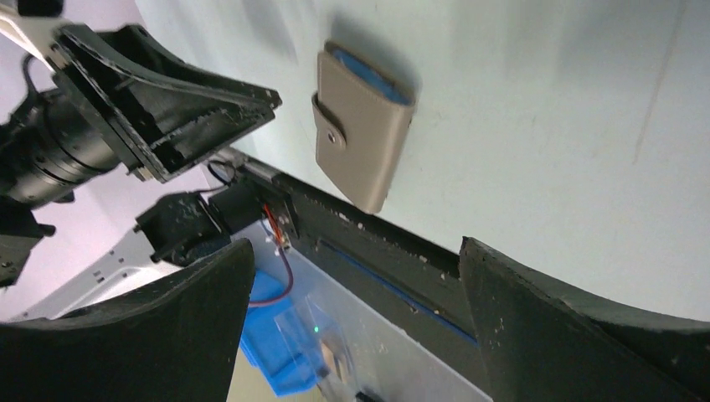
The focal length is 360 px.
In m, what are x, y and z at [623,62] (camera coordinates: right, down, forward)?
(0.094, -0.050, 0.126)

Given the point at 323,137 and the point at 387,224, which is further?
the point at 387,224

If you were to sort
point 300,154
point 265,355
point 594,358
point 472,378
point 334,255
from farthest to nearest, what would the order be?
point 265,355, point 334,255, point 300,154, point 472,378, point 594,358

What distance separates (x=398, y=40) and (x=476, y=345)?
22.7 centimetres

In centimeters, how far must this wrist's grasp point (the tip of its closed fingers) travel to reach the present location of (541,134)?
9.7

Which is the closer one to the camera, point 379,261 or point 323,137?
point 323,137

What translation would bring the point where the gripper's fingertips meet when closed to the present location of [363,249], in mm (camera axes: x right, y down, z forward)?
(6, 29, 207)

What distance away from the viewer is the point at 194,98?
0.747 feet

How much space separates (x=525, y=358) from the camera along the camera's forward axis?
3.59 inches

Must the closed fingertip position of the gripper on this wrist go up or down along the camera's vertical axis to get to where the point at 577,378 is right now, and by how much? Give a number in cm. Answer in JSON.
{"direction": "down", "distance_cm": 1.8}

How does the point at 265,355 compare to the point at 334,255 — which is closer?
the point at 334,255

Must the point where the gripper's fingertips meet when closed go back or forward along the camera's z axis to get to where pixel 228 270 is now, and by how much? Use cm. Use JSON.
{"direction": "back", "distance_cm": 3.2}

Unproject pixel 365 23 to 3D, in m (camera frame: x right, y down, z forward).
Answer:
(0.005, -0.106, 0.212)

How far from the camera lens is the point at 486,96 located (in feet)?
0.573

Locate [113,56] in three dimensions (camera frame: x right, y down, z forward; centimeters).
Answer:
(-14.2, -8.5, 20.7)

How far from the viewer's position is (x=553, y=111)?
154 mm

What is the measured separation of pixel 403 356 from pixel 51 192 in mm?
360

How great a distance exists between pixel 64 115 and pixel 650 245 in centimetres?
33.3

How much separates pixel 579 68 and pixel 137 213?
783 mm

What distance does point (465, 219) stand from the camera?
0.747ft

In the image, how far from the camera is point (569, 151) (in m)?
0.156

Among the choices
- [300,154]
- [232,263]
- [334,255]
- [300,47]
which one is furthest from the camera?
[334,255]

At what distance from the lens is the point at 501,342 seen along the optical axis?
10.6cm

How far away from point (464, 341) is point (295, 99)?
0.814ft

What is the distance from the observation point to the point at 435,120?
0.678 ft

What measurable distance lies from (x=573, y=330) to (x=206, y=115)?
0.229 m

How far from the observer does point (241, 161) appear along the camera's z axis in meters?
0.523
